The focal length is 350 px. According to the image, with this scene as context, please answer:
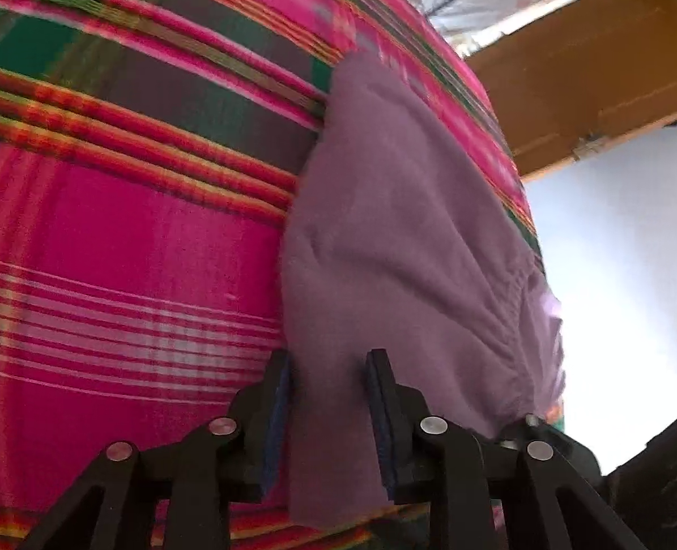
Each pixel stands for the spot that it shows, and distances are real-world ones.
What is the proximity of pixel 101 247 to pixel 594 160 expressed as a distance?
6.043 ft

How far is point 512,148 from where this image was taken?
136.4 centimetres

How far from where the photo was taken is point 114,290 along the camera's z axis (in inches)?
3.56

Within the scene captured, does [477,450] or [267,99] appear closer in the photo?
[477,450]

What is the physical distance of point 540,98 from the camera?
4.263ft

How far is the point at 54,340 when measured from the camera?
0.073m

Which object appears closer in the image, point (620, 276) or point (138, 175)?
point (138, 175)

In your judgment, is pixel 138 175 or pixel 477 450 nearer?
pixel 477 450

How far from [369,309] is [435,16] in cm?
208.8

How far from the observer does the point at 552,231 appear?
4.674 ft

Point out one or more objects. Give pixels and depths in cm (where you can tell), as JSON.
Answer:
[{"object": "wooden door", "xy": [618, 67]}, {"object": "purple garment", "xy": [391, 247], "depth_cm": 15.8}]

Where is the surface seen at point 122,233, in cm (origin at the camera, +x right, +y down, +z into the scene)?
(-6.9, -1.3, 9.7)

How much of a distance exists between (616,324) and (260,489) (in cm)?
160.3

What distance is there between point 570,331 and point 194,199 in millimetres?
1611

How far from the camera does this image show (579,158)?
3.654ft

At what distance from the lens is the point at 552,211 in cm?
143.6

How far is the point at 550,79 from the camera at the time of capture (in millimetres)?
1270

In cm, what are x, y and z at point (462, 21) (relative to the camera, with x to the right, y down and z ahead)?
(72.2, -146.0, 154.3)
